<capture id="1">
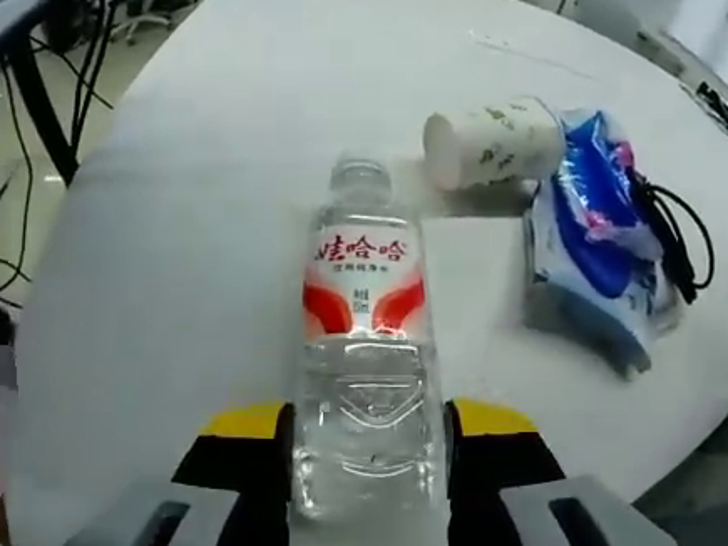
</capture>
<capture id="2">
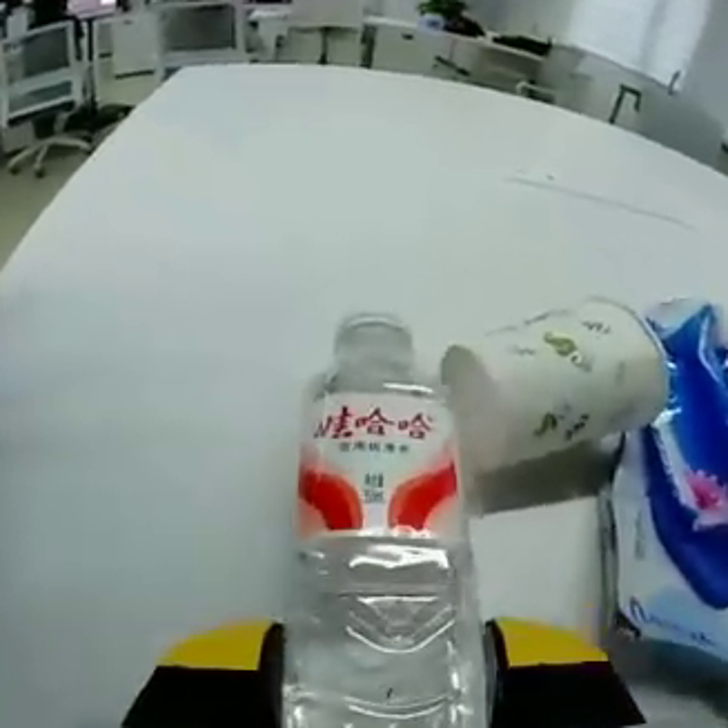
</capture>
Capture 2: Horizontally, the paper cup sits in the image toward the right.
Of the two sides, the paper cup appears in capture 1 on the right.
